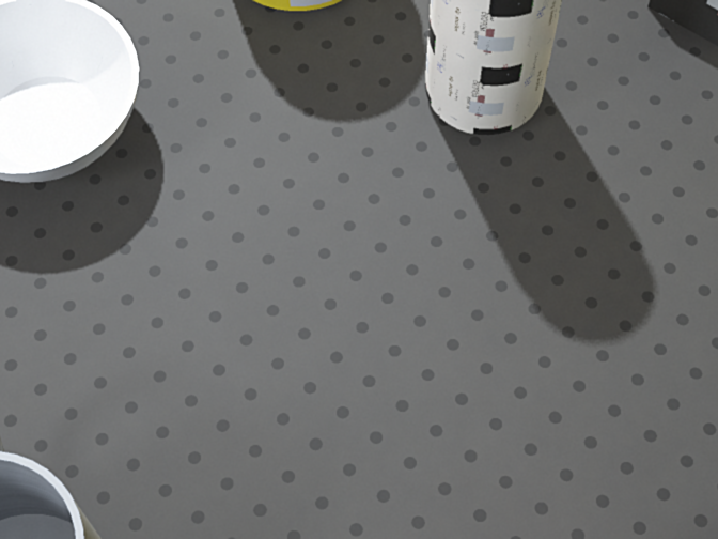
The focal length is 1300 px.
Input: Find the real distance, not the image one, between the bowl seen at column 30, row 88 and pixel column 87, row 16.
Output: Around 0.051 m
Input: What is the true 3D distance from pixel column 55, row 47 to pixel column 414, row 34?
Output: Around 0.189 m
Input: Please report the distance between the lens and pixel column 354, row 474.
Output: Around 0.589 m
